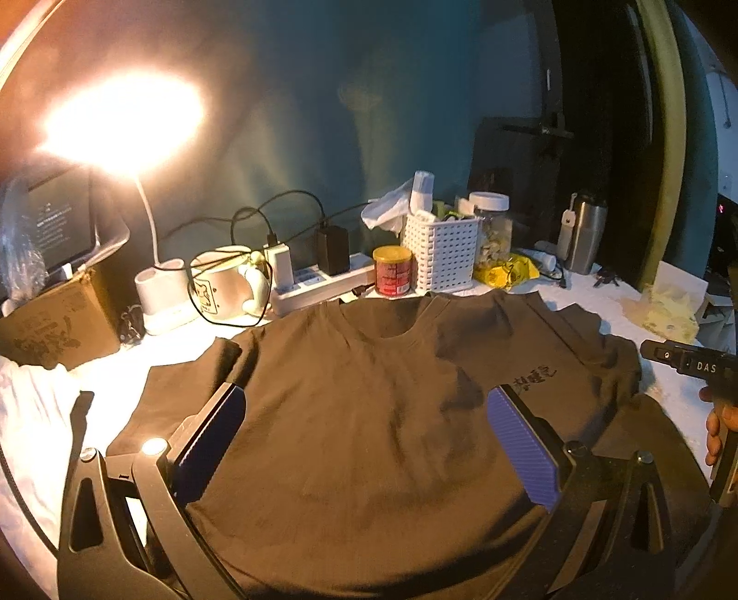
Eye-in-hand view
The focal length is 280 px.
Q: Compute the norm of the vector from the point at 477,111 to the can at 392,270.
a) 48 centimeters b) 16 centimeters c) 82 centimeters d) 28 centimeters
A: d)
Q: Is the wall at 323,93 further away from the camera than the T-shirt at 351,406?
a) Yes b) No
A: a)
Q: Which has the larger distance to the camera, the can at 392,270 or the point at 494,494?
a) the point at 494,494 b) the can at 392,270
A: b)
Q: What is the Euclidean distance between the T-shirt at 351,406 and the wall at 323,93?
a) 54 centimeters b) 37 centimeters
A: b)
